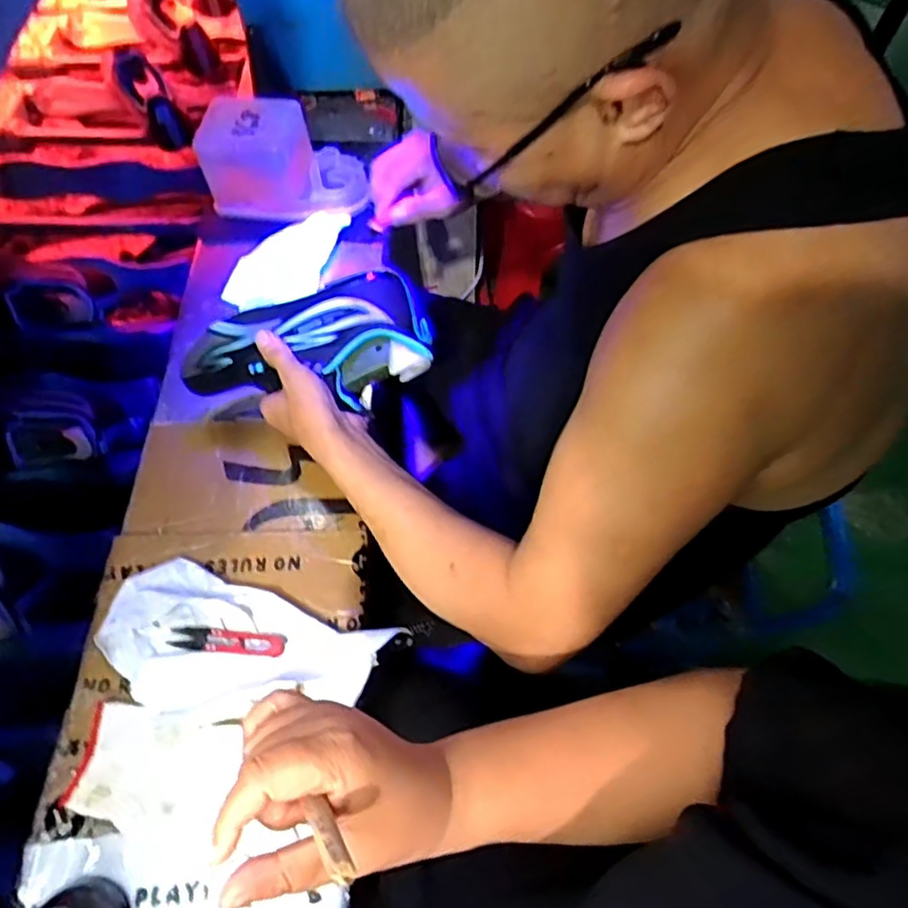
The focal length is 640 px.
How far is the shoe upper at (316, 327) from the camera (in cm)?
59.1
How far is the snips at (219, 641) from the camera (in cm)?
57.5
